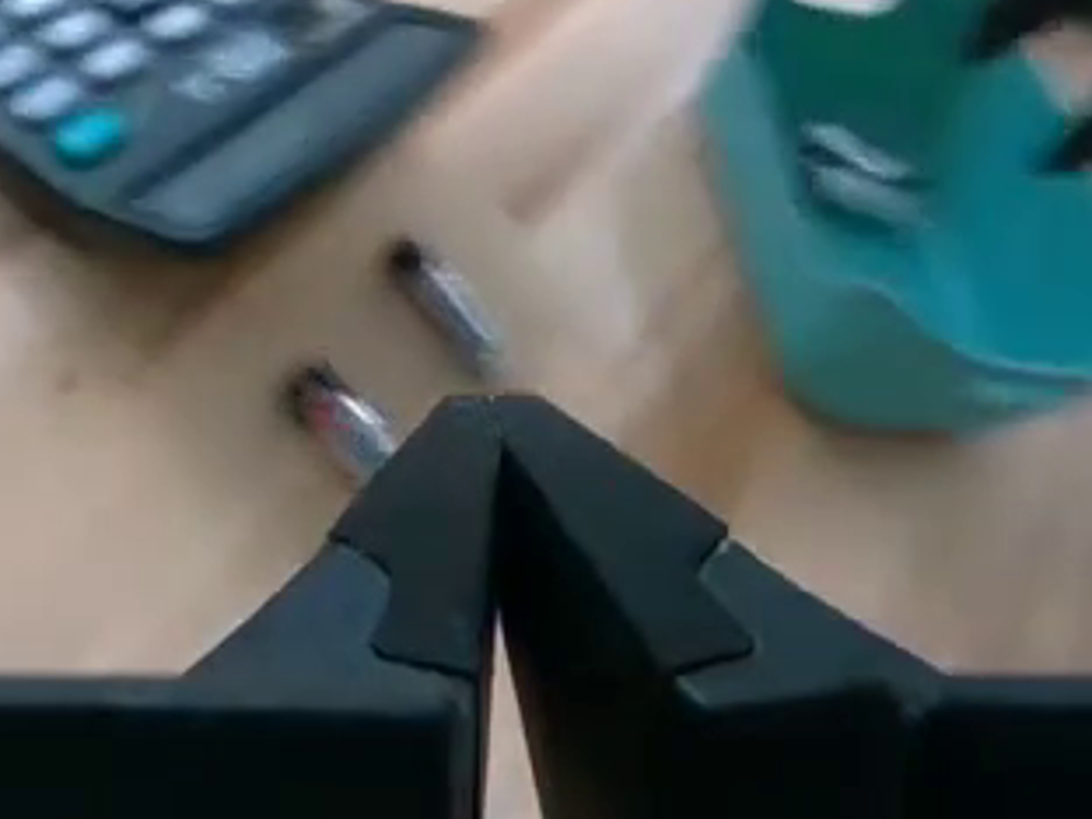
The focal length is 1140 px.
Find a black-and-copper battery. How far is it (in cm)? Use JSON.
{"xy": [435, 288], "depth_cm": 30.2}
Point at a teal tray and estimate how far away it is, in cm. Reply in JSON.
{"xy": [1041, 288], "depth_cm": 35.0}
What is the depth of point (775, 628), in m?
0.063
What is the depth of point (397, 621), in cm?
6.3
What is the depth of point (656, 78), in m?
0.389
